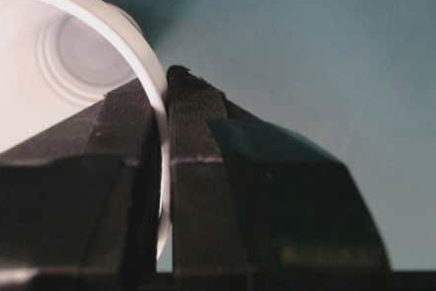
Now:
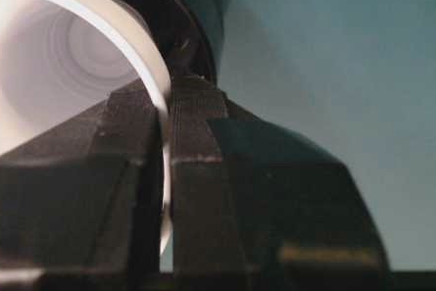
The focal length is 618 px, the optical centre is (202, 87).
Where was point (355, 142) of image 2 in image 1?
out of view
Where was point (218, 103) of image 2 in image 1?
on the gripper
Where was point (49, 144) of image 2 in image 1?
on the gripper
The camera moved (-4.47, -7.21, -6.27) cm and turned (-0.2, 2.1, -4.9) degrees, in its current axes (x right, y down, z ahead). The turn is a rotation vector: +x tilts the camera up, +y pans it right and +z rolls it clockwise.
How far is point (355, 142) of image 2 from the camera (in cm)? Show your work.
Match in image 1: out of view, so can't triangulate
Depth ≈ 24.8 cm
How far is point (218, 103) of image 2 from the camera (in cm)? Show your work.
Match in image 1: it moves with the camera, so can't triangulate
Depth ≈ 10.0 cm
